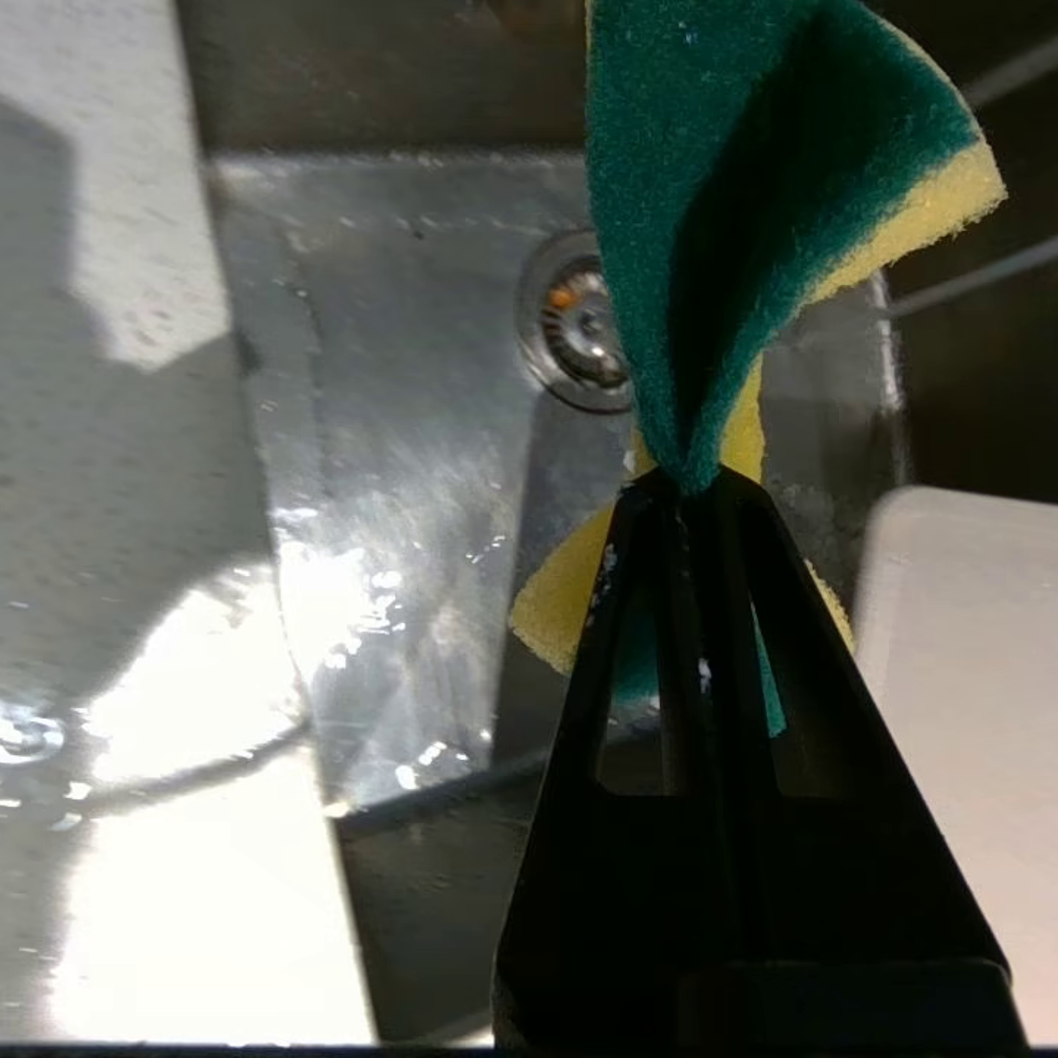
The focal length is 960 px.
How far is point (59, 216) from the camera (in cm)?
29.5
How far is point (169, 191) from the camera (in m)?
0.310
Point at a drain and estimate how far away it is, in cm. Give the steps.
Pixel: (565, 328)
Edges: (547, 243), (586, 408)
Size in the image = √((586 − 547)² + (408 − 243)²) = 170 px
Physical size ≈ 10.8 cm
Distance from the camera = focal length × physical size ÷ size in the image = 960 × 10.8 ÷ 170 = 61.0 cm
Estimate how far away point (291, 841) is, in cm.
32.3
